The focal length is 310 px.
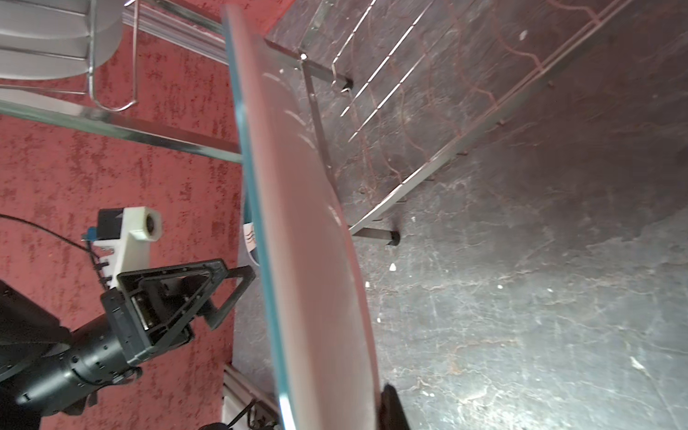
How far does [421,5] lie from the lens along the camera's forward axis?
36.4cm

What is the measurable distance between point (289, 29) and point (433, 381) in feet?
2.075

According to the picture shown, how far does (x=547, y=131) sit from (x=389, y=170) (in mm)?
173

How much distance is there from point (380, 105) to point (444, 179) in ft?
0.462

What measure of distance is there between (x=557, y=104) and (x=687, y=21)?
7.6 cm

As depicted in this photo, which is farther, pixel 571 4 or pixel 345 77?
pixel 345 77

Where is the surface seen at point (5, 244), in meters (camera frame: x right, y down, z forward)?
(-0.585, 0.049, 0.571)

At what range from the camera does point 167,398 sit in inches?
27.27

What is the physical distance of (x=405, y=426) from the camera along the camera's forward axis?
0.074 m

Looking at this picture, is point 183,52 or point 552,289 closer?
point 552,289

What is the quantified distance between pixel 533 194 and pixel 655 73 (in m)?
0.099

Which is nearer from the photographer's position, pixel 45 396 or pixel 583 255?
pixel 583 255

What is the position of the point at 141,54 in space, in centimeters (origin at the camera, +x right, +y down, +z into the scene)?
(-44.5, -32.8, 73.1)

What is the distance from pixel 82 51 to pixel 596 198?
0.331m

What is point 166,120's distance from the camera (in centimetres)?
74.5

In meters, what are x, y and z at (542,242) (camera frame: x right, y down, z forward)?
(0.156, 0.020, 0.236)

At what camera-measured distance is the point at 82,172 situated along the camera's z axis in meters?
0.646

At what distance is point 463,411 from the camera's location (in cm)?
27.2

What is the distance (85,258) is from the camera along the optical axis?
2.076ft

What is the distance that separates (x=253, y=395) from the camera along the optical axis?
2.035 feet

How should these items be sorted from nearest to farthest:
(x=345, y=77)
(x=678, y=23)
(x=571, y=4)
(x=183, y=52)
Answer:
(x=678, y=23), (x=571, y=4), (x=345, y=77), (x=183, y=52)

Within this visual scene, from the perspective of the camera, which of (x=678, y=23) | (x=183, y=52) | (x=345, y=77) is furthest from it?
(x=183, y=52)

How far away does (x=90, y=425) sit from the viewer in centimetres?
61.1
